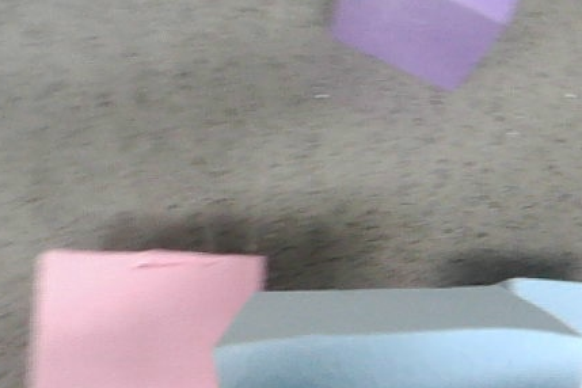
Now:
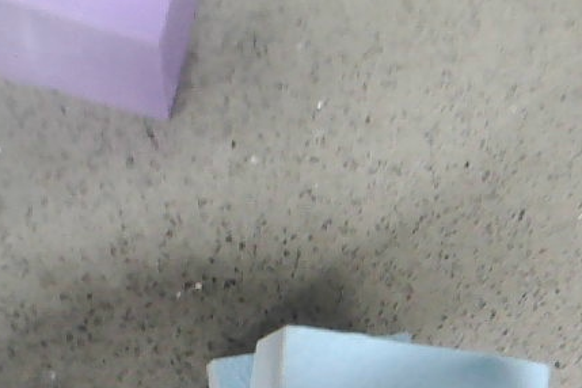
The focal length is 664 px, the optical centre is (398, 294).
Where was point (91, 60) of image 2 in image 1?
[427, 32]
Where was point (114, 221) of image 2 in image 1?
[398, 169]
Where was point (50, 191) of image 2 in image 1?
[355, 137]
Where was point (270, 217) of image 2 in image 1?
[518, 184]
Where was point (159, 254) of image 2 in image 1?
[428, 202]
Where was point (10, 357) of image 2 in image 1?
[306, 267]
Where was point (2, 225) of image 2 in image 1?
[316, 158]
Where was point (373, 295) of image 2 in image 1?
out of view
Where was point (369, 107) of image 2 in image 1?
out of view
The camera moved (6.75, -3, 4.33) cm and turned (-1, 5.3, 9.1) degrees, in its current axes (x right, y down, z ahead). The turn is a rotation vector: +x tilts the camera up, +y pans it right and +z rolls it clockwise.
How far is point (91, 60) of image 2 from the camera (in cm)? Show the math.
Match in image 1: (427, 32)
Lens distortion: small
With the camera's turn undone = (427, 32) rotated by (1, -5.3, -9.1) degrees = (323, 21)
Shift in x = 323 - 91 = 232 px
Pixels from centre = 323 - 398 = -75 px
Depth = (focal length * move right - pixels from centre * move ahead) / shift = (664 * 6.75 - (-75) * 4.33) / 232 = (4482 - (-324.75)) / 232 = 4806.75 / 232 = 20.7 cm
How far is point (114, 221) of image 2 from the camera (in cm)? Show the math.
Match in image 1: (398, 169)
Lens distortion: small
With the camera's turn undone = (398, 169) rotated by (1, -5.3, -9.1) degrees = (316, 163)
Shift in x = 316 - 114 = 202 px
Pixels from centre = 316 - 398 = -82 px
Depth = (focal length * move right - pixels from centre * move ahead) / shift = (664 * 6.75 - (-82) * 4.33) / 202 = (4482 - (-355.06)) / 202 = 4837.06 / 202 = 23.9 cm
